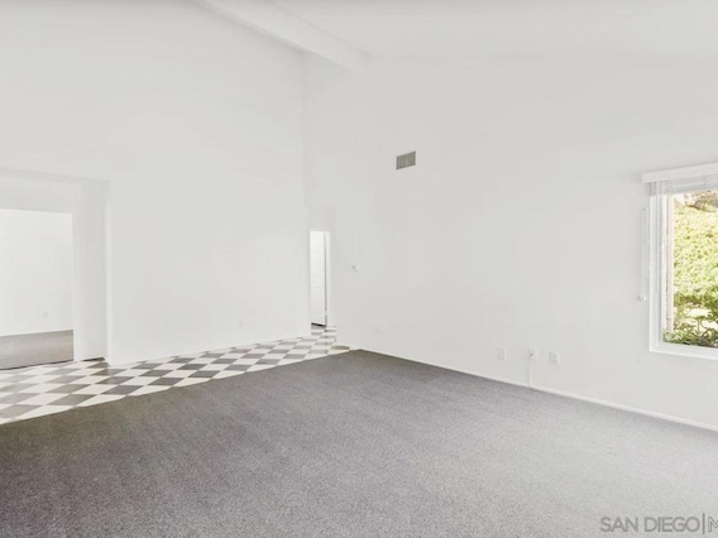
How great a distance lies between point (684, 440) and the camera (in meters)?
2.98

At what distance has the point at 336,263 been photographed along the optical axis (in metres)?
6.55

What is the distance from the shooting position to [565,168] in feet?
13.0

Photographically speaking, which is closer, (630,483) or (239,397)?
(630,483)

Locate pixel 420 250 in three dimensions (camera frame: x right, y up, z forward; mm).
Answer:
(823, 249, 5324)

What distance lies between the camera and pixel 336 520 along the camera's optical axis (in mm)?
1975

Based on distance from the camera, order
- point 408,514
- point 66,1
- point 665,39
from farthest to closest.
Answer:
point 66,1
point 665,39
point 408,514

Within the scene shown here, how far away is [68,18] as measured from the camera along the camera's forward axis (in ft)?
15.0

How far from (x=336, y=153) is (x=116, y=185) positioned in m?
3.23

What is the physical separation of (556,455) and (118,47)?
6449 millimetres

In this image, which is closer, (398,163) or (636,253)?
(636,253)

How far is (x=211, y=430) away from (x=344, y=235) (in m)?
3.89

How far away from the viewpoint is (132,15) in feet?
16.6

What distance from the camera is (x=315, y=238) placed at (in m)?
8.58

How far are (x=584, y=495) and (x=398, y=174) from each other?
4.29 meters

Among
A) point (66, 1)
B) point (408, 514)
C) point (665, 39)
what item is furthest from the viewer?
point (66, 1)

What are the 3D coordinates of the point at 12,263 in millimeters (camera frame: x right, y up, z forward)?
(-6540, 109, 7190)

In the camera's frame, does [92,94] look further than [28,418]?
Yes

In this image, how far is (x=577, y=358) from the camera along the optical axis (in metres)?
3.92

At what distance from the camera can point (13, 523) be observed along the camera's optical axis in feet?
6.28

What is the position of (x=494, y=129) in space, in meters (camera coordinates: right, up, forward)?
(1.55, 1.60, 4.52)

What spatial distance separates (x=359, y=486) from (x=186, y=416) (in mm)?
1833

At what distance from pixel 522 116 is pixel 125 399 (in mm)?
5004
